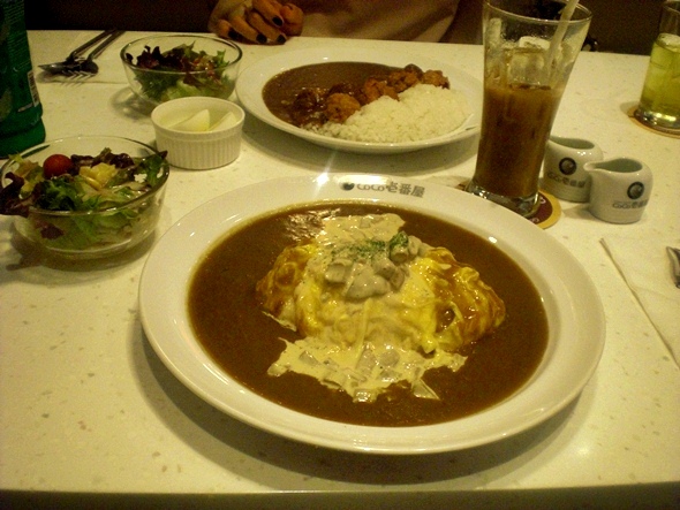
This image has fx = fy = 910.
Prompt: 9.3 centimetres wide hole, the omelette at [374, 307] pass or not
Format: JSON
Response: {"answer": false}

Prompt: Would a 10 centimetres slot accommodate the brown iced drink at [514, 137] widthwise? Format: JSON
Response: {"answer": true}

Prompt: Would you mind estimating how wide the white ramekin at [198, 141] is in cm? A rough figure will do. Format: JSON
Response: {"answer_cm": 8}

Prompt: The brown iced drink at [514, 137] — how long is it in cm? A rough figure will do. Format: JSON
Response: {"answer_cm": 9}

